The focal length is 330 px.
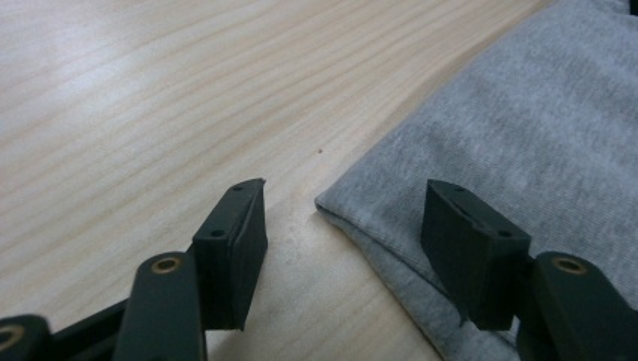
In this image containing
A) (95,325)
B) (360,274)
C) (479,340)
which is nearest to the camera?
(95,325)

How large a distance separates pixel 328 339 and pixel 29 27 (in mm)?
186

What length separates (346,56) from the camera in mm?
161

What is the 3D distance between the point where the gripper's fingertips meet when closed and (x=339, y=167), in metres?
0.02

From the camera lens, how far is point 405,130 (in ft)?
0.36

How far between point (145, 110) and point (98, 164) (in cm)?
2.8

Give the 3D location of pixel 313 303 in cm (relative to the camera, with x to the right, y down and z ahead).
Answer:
(-0.2, 3.9, 10.3)

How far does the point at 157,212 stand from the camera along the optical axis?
0.367ft

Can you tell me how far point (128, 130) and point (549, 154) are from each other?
0.496 feet

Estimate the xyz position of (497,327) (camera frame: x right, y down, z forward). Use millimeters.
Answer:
(37, 31, 68)

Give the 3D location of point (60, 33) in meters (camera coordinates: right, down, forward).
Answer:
(-0.118, -0.067, 0.148)

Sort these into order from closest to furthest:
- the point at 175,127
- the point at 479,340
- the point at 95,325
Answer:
the point at 95,325
the point at 479,340
the point at 175,127

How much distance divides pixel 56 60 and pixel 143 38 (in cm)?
3.7

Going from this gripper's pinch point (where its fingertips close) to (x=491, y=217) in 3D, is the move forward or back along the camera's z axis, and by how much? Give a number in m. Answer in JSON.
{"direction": "back", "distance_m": 0.042}

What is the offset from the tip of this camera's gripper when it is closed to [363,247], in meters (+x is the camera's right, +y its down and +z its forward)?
(0.005, 0.015, -0.006)

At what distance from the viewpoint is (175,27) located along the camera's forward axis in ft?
0.52

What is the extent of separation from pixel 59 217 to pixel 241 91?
0.267ft

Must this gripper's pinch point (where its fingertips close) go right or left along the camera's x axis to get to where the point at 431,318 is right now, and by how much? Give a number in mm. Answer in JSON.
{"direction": "right", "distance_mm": 22}

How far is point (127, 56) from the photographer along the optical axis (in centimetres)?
14.6

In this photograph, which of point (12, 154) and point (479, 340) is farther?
point (12, 154)

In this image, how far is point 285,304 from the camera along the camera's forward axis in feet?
0.34

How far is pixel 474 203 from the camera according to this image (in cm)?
7.8

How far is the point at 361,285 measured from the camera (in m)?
0.11

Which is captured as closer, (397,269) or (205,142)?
(397,269)

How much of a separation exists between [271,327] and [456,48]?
0.16 meters

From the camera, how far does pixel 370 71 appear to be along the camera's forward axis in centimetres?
15.7

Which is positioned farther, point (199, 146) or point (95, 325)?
point (199, 146)
